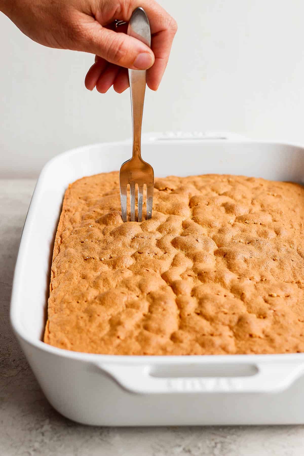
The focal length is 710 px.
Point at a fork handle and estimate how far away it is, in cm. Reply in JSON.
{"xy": [138, 76], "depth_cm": 53.0}
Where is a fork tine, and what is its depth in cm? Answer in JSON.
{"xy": [132, 201], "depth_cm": 57.7}
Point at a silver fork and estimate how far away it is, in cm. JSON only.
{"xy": [137, 99], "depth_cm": 53.7}
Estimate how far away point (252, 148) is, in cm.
68.0
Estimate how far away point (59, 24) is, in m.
0.493
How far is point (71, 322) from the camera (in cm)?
47.6
